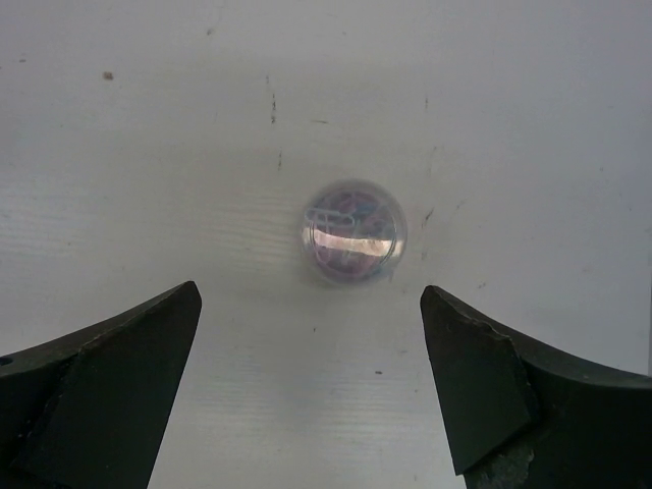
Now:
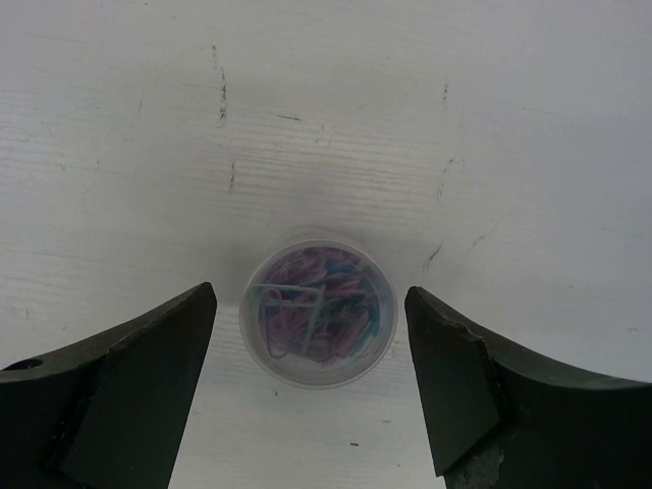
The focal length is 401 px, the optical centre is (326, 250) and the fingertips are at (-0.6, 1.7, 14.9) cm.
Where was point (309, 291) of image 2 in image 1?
[346, 215]
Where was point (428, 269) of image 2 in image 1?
[425, 226]
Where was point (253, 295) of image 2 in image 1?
[306, 217]
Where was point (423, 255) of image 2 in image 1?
[421, 216]
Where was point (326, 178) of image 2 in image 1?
[348, 163]
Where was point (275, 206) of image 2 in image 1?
[311, 183]
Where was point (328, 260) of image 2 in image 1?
[357, 203]
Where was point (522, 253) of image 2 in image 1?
[493, 214]
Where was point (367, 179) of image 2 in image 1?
[376, 163]
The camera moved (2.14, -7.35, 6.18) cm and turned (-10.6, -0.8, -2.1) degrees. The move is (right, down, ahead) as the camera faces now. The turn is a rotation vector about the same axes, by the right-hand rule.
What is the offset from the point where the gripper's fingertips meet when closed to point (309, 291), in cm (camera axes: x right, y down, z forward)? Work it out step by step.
Match in image 1: (346, 215)
Lens distortion: small
With the camera's turn undone = (346, 215) rotated by (10.6, 0.8, 2.1) degrees = (355, 139)
Shift in y = 139 - 291 = -152 px
Pixels from centre = 139 - 250 = -111 px
Depth = (focal length * move down - pixels from centre * move ahead) / shift = (401 * (-7.35) - (-111) * 6.18) / (-152) = (-2947.35 - (-685.98)) / (-152) = -2261.37 / (-152) = 14.9 cm
Right of the camera = (x - centre x) * depth / focal length = (309 - 326) * 14.9 / 401 = -0.6 cm
Down from the camera = (y - centre y) * depth / focal length = (291 - 250) * 14.9 / 401 = 1.5 cm
Offset = (right, down, depth) - fingertips = (-0.6, 1.5, 14.9) - (-0.6, 1.7, 14.9) = (0.0, -0.2, 0.0) cm
Between the fingers? yes
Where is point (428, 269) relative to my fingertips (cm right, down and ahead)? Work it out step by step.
Match in image 1: (425, 226)
Lens distortion: small
With the camera's turn undone = (425, 226) rotated by (10.6, 0.8, 2.1) degrees = (436, 154)
Shift in y = 154 - 269 = -115 px
Pixels from centre = 154 - 250 = -96 px
Depth = (focal length * move down - pixels from centre * move ahead) / shift = (401 * (-7.35) - (-96) * 6.18) / (-115) = (-2947.35 - (-593.28)) / (-115) = -2354.07 / (-115) = 20.5 cm
Right of the camera = (x - centre x) * depth / focal length = (428 - 326) * 20.5 / 401 = 5.2 cm
Down from the camera = (y - centre y) * depth / focal length = (269 - 250) * 20.5 / 401 = 1.0 cm
Offset = (right, down, depth) - fingertips = (5.2, 1.0, 20.5) - (-0.6, 1.7, 14.9) = (5.8, -0.7, 5.6) cm
Between the fingers? no
